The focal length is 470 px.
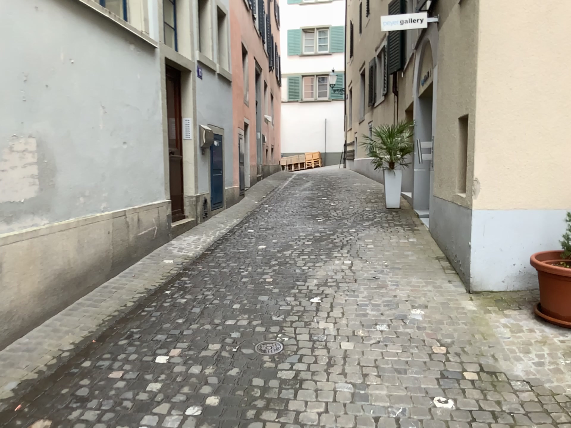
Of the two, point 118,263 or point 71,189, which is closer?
point 71,189

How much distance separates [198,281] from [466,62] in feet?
10.3

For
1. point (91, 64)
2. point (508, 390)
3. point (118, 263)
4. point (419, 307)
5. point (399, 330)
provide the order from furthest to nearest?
point (118, 263) > point (91, 64) > point (419, 307) > point (399, 330) > point (508, 390)

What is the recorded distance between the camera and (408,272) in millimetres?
4609

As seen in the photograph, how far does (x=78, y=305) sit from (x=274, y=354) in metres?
1.80

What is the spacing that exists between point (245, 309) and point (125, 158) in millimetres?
2023

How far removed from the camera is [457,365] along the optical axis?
2.83m

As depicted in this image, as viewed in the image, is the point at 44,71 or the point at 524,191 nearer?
the point at 44,71

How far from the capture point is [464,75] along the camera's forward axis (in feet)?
13.6

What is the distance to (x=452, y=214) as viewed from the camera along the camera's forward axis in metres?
4.53

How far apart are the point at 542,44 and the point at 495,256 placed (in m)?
1.76

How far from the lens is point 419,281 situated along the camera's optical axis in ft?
14.3

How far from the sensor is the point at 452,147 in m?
4.63

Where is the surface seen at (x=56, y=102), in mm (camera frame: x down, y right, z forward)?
(-849, -1710, 3592)

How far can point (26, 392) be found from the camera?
8.53 feet

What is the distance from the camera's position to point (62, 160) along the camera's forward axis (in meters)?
3.68

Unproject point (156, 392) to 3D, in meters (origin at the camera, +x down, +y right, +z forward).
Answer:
(0.99, -0.69, 2.62)

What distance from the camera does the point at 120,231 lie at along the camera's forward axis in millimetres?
4641

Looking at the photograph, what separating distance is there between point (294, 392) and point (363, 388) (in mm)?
385

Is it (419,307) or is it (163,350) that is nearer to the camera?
(163,350)

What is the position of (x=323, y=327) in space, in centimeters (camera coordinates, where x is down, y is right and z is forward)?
(82, 31, 340)

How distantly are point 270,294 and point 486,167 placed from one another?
7.00 ft

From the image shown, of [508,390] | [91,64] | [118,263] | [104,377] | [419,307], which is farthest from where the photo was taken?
[118,263]
